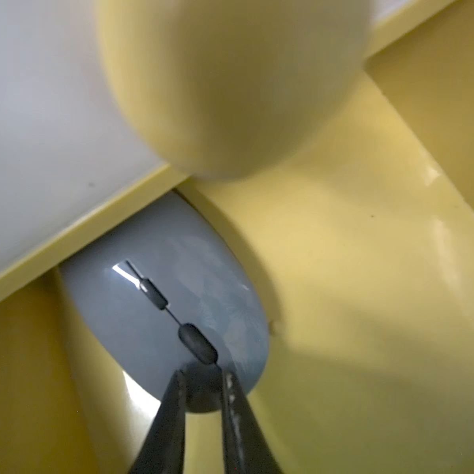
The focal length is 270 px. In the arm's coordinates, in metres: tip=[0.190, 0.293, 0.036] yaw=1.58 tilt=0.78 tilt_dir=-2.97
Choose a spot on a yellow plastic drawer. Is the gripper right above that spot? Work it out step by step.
Yellow plastic drawer: at (426, 371)
Going straight down, the gripper lands at: (204, 385)
Offset right in the picture ≈ 0.087 m
Offset up in the picture ≈ 0.004 m
Picture right, in the arm's axes = (cos(yaw), sin(yaw)) = (cos(1.58), sin(1.58)) = (-0.009, 1.000)
Picture up, in the arm's axes = (-sin(yaw), cos(yaw)) = (-1.000, -0.009)
Move = offset right × picture right + offset up × picture up = 0.087 × (-0.009, 1.000) + 0.004 × (-1.000, -0.009) = (-0.005, 0.087) m
Target = tip + move = (0.190, 0.293) + (-0.005, 0.087) = (0.185, 0.380) m
Distance to move = √((-0.005)² + 0.087²) = 0.087 m
Lined up (within 0.02 m)? 0.087 ≥ 0.02, so no
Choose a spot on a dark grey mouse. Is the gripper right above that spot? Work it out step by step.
Dark grey mouse: at (160, 277)
Going straight down, the gripper lands at: (204, 385)
Offset right in the picture ≈ -0.015 m
Offset up in the picture ≈ 0.035 m
Picture right, in the arm's axes = (cos(yaw), sin(yaw)) = (cos(1.58), sin(1.58)) = (-0.009, 1.000)
Picture up, in the arm's axes = (-sin(yaw), cos(yaw)) = (-1.000, -0.009)
Move = offset right × picture right + offset up × picture up = -0.015 × (-0.009, 1.000) + 0.035 × (-1.000, -0.009) = (-0.035, -0.015) m
Target = tip + move = (0.190, 0.293) + (-0.035, -0.015) = (0.155, 0.278) m
Distance to move = √((-0.035)² + (-0.015)²) = 0.038 m
Lined up (within 0.02 m)? 0.038 ≥ 0.02, so no
